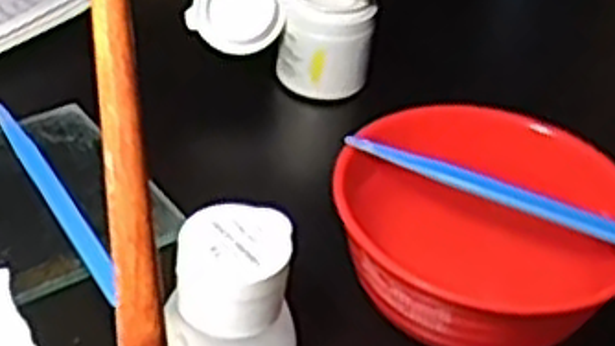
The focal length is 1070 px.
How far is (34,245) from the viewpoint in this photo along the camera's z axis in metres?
0.419

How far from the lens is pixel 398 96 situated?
2.796 ft

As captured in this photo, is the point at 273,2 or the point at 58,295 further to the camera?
the point at 273,2

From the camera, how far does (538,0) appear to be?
75.9 cm

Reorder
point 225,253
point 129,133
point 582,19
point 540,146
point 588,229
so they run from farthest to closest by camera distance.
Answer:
point 582,19, point 540,146, point 588,229, point 225,253, point 129,133

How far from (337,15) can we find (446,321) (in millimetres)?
181

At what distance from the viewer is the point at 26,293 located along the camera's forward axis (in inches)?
15.87

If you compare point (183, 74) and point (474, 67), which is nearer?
point (183, 74)

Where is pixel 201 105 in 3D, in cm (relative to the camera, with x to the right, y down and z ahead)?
(-5.3, -3.4, 53.7)

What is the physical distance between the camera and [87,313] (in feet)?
1.297

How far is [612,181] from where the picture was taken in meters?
0.417

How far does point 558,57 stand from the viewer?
30.15 inches

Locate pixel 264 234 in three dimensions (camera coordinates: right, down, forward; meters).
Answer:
(-0.014, 0.020, 0.351)

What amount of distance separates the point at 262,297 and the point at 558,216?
11.4cm

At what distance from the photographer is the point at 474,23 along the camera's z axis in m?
0.806

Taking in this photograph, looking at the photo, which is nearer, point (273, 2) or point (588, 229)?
point (588, 229)

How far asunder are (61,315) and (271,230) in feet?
0.321

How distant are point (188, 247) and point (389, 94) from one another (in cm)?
52.5

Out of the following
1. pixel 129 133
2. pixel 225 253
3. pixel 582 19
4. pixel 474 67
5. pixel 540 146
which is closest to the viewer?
pixel 129 133

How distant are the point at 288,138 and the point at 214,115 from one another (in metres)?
0.039

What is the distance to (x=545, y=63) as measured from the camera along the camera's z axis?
77.8cm

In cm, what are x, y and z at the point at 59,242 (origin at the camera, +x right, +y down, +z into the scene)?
(-9.9, 2.8, 42.0)

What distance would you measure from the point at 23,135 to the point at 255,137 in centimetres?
12.3
